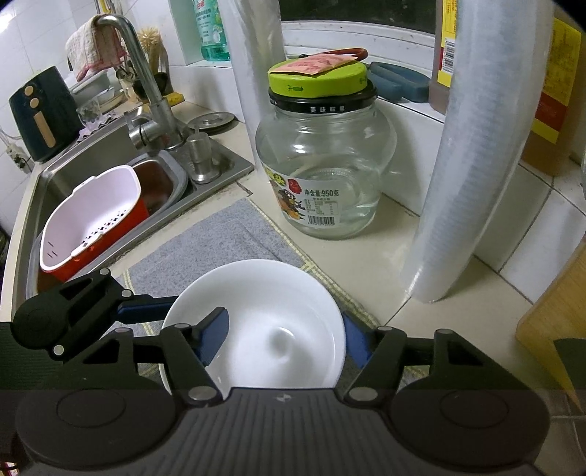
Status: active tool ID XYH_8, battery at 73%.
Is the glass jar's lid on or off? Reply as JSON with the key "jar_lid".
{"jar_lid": "on"}

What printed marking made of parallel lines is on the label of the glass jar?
A barcode

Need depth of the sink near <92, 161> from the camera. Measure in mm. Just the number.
647

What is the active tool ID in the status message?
The active tool ID is XYH_8.

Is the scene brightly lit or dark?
The scene is brightly lit.

